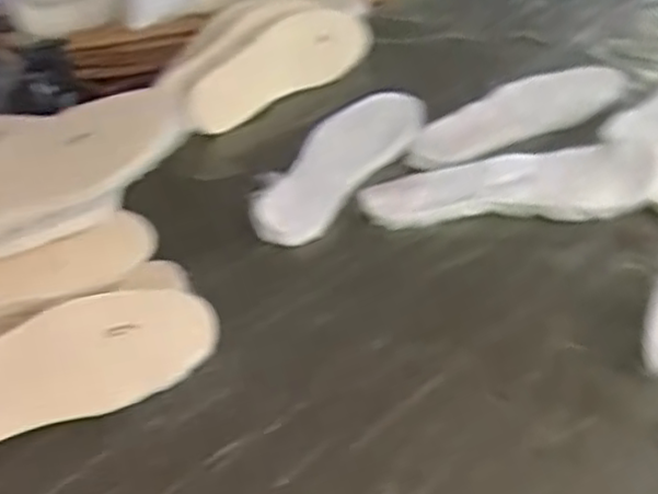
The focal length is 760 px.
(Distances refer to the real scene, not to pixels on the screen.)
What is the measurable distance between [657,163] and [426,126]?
24.1cm

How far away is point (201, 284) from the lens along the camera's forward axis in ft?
2.17

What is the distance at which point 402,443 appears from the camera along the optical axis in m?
0.52

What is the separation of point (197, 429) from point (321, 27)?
22.91 inches

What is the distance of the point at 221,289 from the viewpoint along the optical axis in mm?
661

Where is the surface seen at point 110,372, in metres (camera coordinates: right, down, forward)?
(-0.163, 0.094, 0.563)

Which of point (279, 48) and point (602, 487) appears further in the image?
point (279, 48)

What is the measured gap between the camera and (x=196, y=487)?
1.660ft

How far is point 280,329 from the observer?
63.0 cm

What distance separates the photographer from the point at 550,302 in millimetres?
614

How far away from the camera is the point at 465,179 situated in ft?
2.45

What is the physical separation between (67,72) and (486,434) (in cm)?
66.0

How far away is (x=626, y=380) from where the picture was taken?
0.54 meters

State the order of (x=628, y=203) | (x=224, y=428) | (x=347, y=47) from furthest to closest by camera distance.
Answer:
1. (x=347, y=47)
2. (x=628, y=203)
3. (x=224, y=428)

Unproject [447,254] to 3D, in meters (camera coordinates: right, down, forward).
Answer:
(0.106, 0.007, 0.676)

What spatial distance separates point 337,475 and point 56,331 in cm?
23.4

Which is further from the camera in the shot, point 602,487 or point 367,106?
point 367,106

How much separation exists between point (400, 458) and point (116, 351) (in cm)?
22.6

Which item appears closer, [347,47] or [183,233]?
[183,233]

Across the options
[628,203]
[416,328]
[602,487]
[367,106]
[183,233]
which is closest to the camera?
[602,487]

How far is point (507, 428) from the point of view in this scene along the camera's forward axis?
523mm

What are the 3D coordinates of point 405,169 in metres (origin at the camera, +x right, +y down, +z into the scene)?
(0.079, -0.080, 0.778)

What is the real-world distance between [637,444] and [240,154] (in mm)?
545
